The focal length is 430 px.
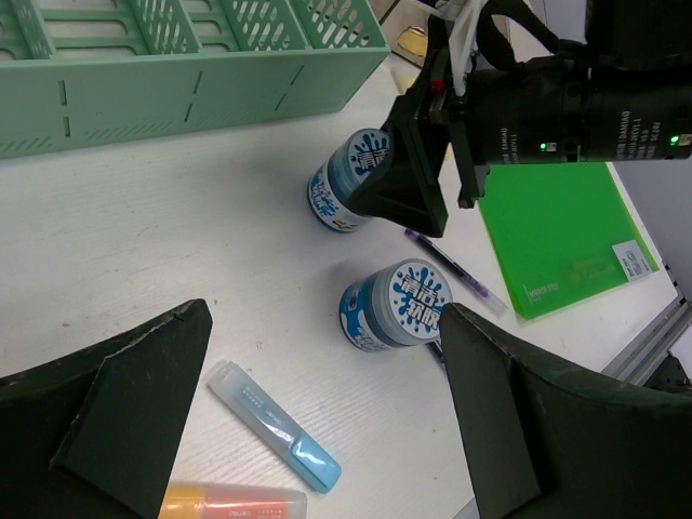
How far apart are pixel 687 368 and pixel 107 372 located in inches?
30.18

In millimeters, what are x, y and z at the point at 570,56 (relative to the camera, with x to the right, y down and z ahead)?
(120, -107, 216)

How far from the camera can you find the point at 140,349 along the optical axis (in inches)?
4.00

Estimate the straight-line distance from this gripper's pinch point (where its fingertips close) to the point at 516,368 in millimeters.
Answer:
75

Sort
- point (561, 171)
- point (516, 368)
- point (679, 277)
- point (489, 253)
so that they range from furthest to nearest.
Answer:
point (679, 277), point (561, 171), point (489, 253), point (516, 368)

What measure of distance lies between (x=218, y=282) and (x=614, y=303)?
0.52 metres

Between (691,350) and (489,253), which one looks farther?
(691,350)

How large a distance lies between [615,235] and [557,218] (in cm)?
12.5

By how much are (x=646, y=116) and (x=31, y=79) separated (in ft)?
1.02

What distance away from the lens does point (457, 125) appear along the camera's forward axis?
0.23 m

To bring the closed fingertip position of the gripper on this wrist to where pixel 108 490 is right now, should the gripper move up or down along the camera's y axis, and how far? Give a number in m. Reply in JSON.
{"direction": "down", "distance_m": 0.031}

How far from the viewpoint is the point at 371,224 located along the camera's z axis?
0.40m

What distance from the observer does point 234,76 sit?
293 mm

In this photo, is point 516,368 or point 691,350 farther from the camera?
point 691,350

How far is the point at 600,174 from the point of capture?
631mm

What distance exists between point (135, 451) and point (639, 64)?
0.786 ft

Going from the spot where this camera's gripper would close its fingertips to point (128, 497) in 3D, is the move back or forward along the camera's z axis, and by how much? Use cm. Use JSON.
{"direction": "back", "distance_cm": 5.4}

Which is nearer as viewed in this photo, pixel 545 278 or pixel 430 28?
pixel 430 28

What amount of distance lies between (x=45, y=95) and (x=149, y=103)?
2.40 inches

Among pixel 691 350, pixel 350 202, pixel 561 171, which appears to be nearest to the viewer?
pixel 350 202

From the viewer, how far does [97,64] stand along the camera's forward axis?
229 mm

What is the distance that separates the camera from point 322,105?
39.3cm

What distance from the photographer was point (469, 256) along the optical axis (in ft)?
1.49

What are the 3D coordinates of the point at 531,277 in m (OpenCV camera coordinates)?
(0.222, 0.016, 0.485)

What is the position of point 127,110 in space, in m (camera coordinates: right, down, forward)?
(-0.139, -0.101, 0.278)

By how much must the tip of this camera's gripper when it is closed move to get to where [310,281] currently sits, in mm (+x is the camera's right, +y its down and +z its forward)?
(-17, -2, 205)

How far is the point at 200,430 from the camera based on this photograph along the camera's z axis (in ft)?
0.93
